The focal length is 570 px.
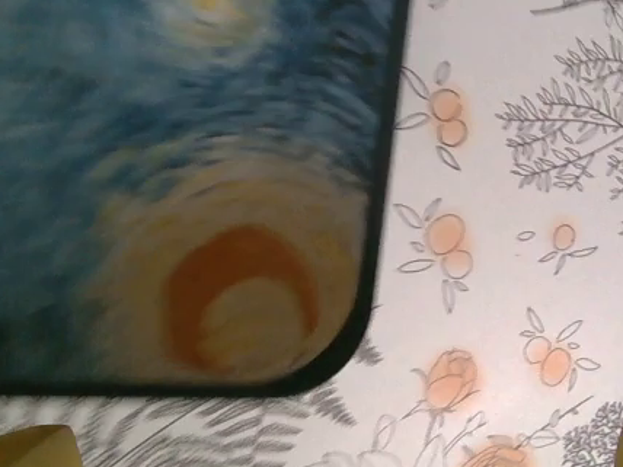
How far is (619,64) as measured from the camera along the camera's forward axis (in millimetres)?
177

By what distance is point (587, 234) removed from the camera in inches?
7.06

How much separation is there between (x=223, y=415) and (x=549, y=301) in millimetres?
106

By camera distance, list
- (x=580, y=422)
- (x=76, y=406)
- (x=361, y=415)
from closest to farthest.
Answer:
1. (x=76, y=406)
2. (x=361, y=415)
3. (x=580, y=422)

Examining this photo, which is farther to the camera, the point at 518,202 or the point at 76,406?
the point at 518,202

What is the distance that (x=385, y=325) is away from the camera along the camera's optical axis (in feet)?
0.530

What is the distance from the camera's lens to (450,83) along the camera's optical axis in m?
0.161

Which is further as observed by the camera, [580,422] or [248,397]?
[580,422]

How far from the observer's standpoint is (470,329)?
170 millimetres

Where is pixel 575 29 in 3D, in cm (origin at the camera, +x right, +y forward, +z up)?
(8.2, 17.1, 6.3)

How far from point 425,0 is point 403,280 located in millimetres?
78

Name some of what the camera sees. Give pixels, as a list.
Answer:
- painted swirl lid (114, 137)

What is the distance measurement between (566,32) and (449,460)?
5.38 inches

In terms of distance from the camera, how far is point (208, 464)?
151 millimetres

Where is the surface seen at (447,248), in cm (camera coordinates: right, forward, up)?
(4.0, 16.5, -0.4)

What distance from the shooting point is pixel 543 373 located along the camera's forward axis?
0.179 meters

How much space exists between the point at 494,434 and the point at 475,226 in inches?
2.63

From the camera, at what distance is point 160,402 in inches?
5.74
